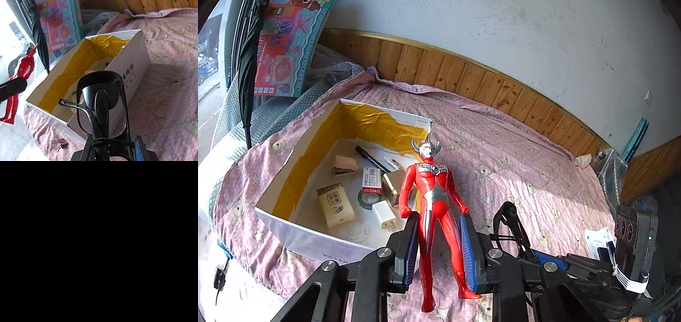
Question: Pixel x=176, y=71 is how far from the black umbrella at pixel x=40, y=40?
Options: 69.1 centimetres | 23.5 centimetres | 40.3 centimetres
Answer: 69.1 centimetres

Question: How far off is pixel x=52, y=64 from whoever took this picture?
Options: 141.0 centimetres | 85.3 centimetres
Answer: 85.3 centimetres

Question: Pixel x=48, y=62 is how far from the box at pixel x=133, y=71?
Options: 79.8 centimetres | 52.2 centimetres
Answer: 52.2 centimetres

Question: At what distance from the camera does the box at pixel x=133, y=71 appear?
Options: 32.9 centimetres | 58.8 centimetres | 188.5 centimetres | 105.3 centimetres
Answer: 32.9 centimetres

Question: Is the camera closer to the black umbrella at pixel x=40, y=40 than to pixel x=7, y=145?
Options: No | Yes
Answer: Yes

